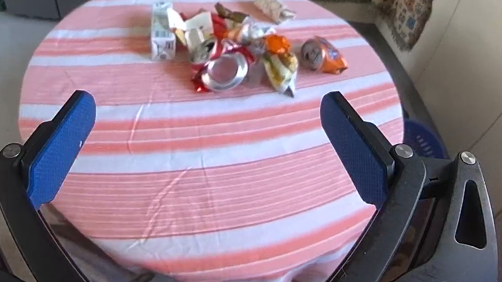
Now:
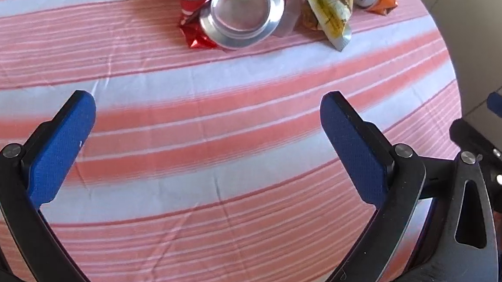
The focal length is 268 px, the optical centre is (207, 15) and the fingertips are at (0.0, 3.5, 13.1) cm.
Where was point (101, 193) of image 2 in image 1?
[139, 157]
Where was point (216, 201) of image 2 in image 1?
[200, 167]
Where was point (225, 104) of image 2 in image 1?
[212, 121]
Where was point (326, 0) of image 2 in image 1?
[275, 65]
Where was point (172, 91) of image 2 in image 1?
[184, 112]
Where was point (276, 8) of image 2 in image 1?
[242, 71]
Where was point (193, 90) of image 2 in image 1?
[195, 113]
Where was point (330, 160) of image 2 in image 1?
[271, 156]
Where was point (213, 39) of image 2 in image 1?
[208, 87]
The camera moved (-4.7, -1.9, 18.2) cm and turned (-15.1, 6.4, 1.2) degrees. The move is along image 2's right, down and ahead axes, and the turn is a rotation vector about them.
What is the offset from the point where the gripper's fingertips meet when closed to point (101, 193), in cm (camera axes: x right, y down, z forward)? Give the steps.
Match in image 1: (139, 157)
Lens distortion: too large to triangulate
Depth: about 14.1 cm
Right of the camera: about -7.2 cm
Down from the camera: about 12.0 cm
From the fingertips = (right, down, depth) - fingertips = (-7.2, 12.0, 14.1) - (0.0, 3.5, 13.1) = (-7.2, 8.5, 1.0) cm
Would the fingertips close on that exact spot? no
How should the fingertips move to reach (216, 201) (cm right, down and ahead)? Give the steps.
Match in image 1: (200, 167)
Lens distortion: significant, but it mostly cancels in the depth
Without the rotation = (200, 167) rotated by (15.1, -6.4, -1.2) degrees = (174, 85)
Disparity in y = 85 - 201 = -116 px
Pixels from centre = 85 - 15 = 70 px
Depth = (focal length * move down - pixels from centre * move ahead) / disparity = (268 * (-1.9) - 70 * 18.2) / (-116) = (-509.2 - 1274) / (-116) = -1783.2 / (-116) = 15.4 cm
Right of the camera: about 0.6 cm
Down from the camera: about 12.9 cm
From the fingertips = (right, down, depth) - fingertips = (0.6, 12.9, 15.4) - (0.0, 3.5, 13.1) = (0.6, 9.4, 2.3) cm
Would the fingertips close on that exact spot? no
